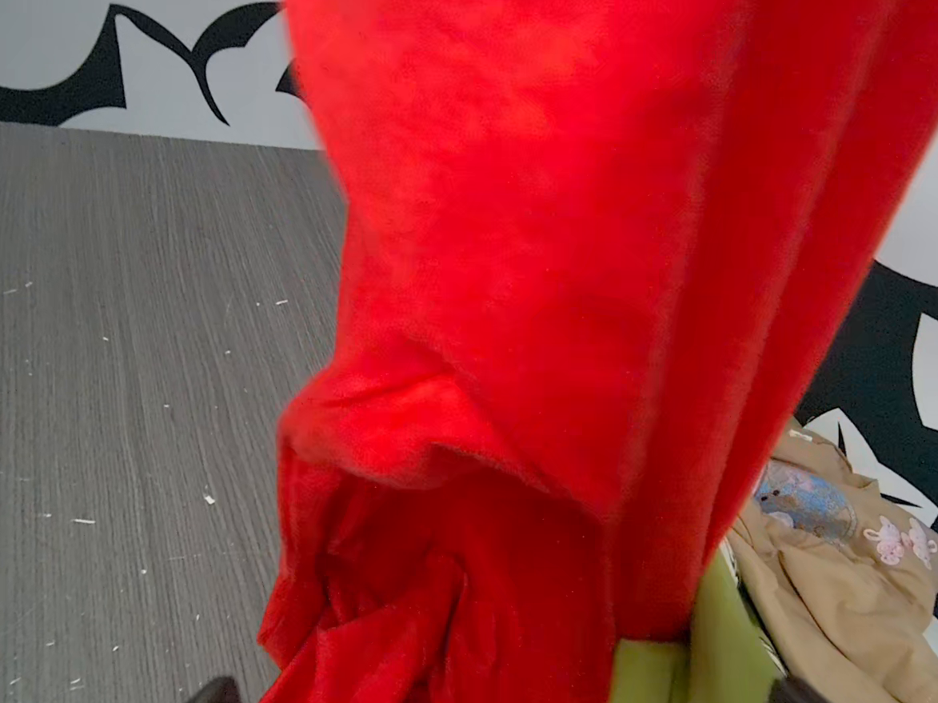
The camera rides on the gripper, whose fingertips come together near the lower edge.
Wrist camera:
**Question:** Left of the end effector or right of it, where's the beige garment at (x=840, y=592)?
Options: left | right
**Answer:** right

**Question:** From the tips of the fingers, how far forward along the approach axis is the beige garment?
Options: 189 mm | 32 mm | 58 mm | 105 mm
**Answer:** 189 mm

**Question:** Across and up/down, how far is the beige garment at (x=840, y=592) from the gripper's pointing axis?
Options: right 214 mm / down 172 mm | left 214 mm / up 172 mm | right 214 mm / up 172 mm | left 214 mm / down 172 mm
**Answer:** right 214 mm / down 172 mm

